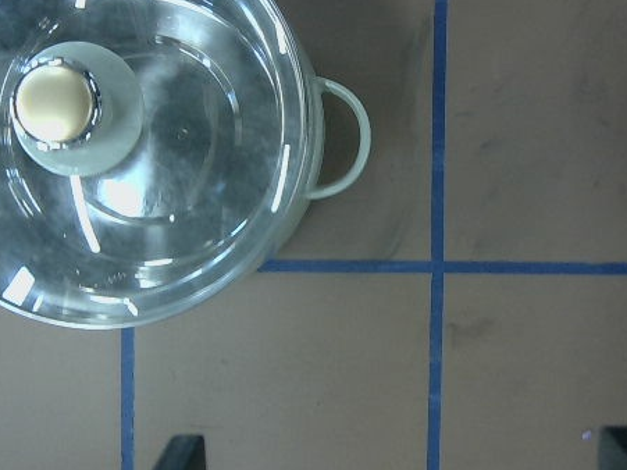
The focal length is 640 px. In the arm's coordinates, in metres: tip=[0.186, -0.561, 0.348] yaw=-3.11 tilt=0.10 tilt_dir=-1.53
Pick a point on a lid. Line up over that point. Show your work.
Lid: pixel (106, 160)
Where the gripper would land: (367, 285)
Error right in the image: about -0.136 m
Error up in the image: about 0.086 m
Image right, in the arm's axes = (cos(yaw), sin(yaw)) = (cos(-3.11), sin(-3.11)) = (-1.000, -0.032)
Image up, in the arm's axes = (-sin(yaw), cos(yaw)) = (0.032, -1.000)
Move = error right * image right + error up * image up = -0.136 * (-1.000, -0.032) + 0.086 * (0.032, -1.000) = (0.139, -0.082) m
Goal = tip + move = (0.186, -0.561) + (0.139, -0.082) = (0.325, -0.643) m
Length of the move = sqrt(0.139^2 + (-0.082)^2) = 0.161 m
Lined up already (within 0.02 m)? 0.161 >= 0.02, so no
